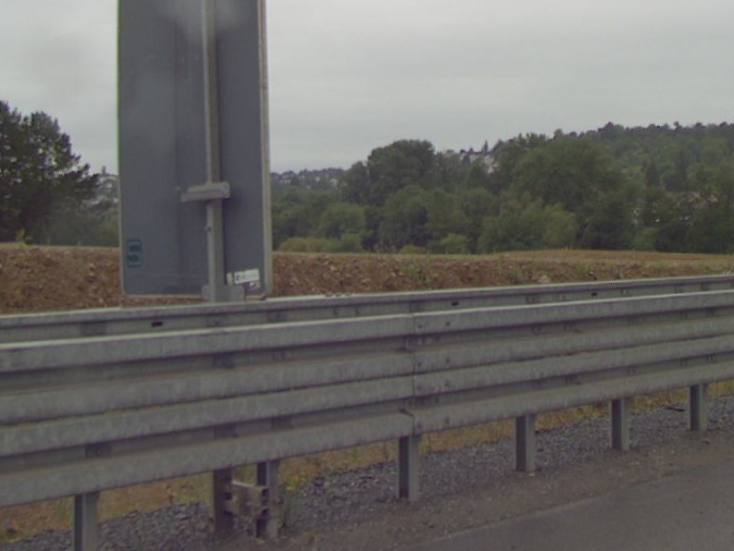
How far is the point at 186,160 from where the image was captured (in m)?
5.72

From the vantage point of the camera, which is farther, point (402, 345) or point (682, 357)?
point (682, 357)

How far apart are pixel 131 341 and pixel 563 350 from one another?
303 cm

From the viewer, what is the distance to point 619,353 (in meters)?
7.06

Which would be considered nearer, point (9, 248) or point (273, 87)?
point (273, 87)

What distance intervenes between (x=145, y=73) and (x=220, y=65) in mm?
684

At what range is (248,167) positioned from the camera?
17.8ft

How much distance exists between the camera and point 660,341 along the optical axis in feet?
24.1

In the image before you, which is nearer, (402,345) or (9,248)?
(402,345)

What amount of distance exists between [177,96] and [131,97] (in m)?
0.42

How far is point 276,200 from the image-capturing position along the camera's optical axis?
5.33 m

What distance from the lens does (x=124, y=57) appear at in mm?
6043

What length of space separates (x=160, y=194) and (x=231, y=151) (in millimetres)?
608

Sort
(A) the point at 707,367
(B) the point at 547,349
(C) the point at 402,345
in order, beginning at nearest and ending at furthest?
1. (C) the point at 402,345
2. (B) the point at 547,349
3. (A) the point at 707,367

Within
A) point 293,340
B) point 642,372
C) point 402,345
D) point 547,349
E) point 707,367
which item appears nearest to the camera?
point 293,340

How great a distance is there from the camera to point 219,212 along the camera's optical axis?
550cm

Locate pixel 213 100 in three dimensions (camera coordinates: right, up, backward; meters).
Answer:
(-0.79, 0.87, -5.48)

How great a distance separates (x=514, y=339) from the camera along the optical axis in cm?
637

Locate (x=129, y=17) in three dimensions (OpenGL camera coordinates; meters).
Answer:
(-1.37, 1.42, -6.07)

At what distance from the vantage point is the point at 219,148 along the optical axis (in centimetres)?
552

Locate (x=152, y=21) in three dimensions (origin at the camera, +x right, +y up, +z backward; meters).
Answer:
(-1.21, 1.38, -5.94)

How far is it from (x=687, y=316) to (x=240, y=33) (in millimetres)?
3942

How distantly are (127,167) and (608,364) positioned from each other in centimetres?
323
